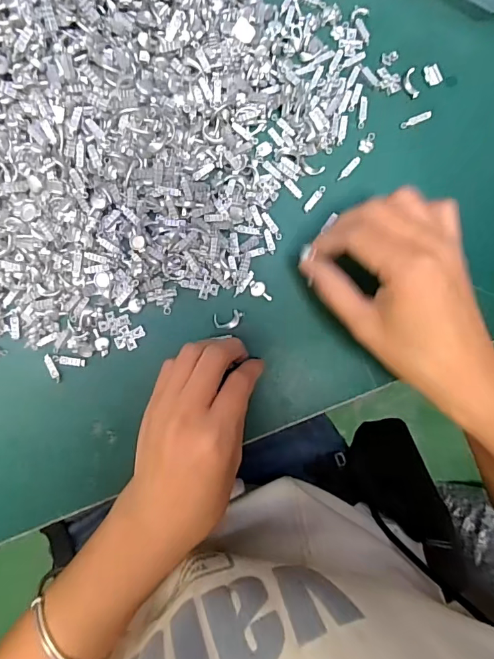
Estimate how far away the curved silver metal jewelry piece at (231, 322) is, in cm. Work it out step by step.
Edges: (213, 324), (243, 317)
True size ≈ 2.1 cm
Apparent size = √((243 - 213)² + (324 - 317)²) = 31 px
Focal length ≈ 430 px
Depth = focal length · true size / apparent size = 430 · 2.1 / 31 = 29.1 cm
